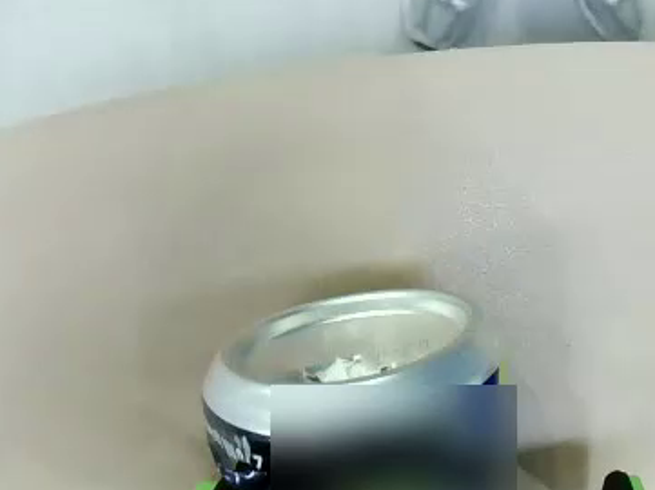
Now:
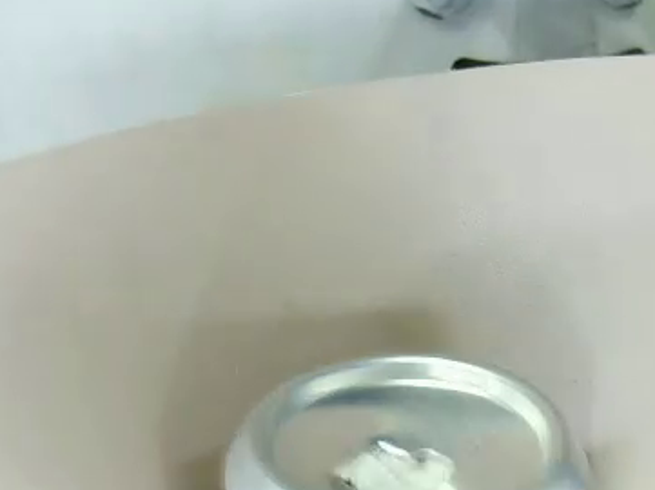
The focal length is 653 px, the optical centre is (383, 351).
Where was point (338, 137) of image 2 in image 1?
[331, 107]
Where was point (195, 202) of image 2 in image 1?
[193, 165]
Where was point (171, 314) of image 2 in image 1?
[165, 274]
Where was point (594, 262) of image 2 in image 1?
[576, 235]
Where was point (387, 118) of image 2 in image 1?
[377, 91]
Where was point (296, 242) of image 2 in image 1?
[289, 206]
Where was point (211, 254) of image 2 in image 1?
[206, 216]
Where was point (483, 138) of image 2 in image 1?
[468, 112]
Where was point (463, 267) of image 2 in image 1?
[449, 235]
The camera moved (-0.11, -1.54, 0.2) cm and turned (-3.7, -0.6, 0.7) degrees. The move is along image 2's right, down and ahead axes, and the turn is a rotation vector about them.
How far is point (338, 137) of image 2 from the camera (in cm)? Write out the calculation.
Match in image 1: (331, 107)
Lens distortion: too large to triangulate
Depth ~ 11.4 cm
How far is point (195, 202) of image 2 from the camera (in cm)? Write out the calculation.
Match in image 1: (193, 165)
Lens distortion: too large to triangulate
Depth ~ 11.3 cm
